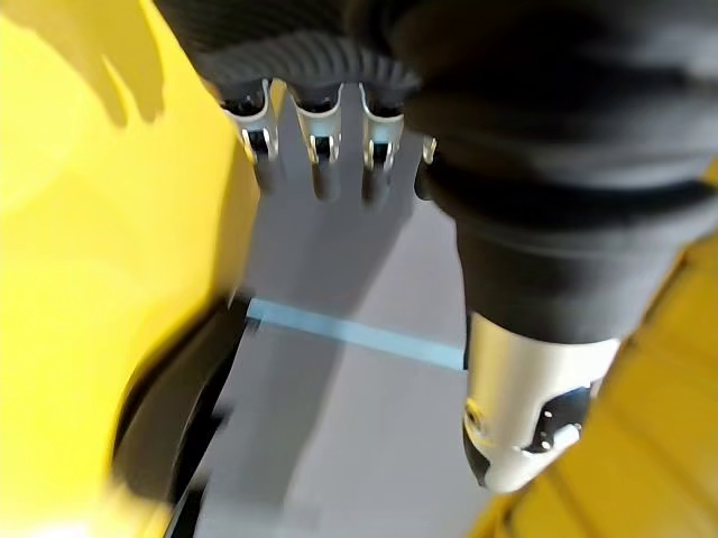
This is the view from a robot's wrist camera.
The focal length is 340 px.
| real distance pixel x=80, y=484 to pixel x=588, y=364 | 9.9 inches |
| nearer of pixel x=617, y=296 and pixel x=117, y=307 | Pixel x=617, y=296 |
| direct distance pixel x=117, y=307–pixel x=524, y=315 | 8.4 inches |
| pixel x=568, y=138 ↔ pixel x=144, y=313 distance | 9.7 inches |
